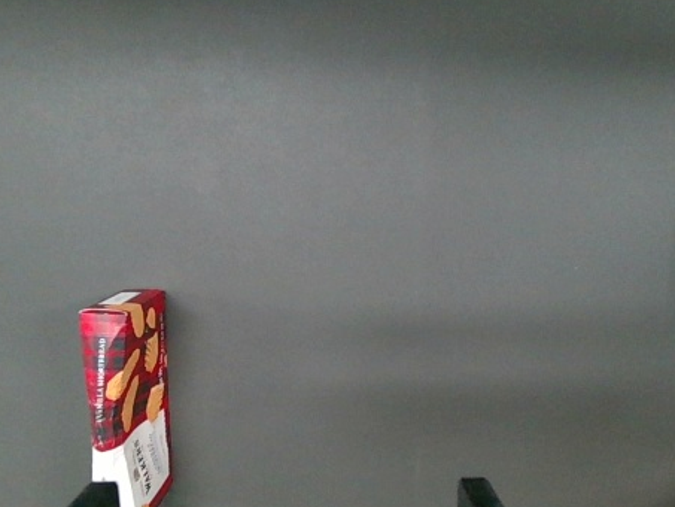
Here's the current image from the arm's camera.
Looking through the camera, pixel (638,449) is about 56.4 cm away.
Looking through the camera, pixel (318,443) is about 55.5 cm away.
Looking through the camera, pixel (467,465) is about 58.2 cm away.
